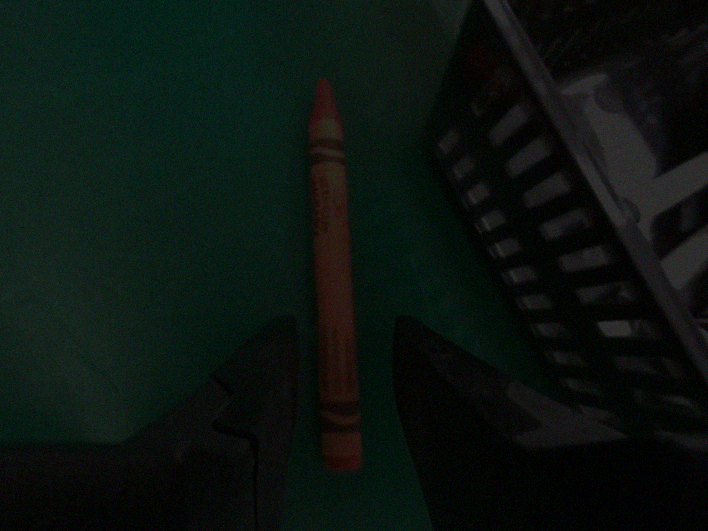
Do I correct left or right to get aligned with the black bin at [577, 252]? right
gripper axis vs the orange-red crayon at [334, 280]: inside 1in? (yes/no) yes
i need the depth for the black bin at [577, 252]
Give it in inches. 3.3in
